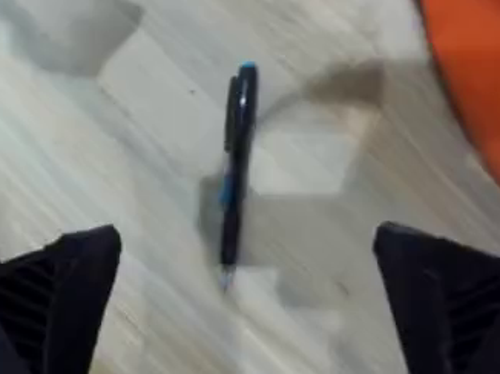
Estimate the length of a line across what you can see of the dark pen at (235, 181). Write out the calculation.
Actual span ~ 14.9 cm
Endpoints: (227, 289), (245, 62)
Span in the image = sqrt((245 - 227)**2 + (289 - 62)**2) = 228 px
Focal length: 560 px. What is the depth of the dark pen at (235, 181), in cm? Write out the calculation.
Distance from the camera = focal length * actual span / span in the image = 560 * 14.9 / 228 = 36.6 cm
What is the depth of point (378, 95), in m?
0.34
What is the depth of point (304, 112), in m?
0.35
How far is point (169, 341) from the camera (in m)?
0.40
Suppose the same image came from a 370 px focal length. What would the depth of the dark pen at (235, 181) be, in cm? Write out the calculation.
Distance from the camera = focal length * actual span / span in the image = 370 * 14.9 / 228 = 24.2 cm
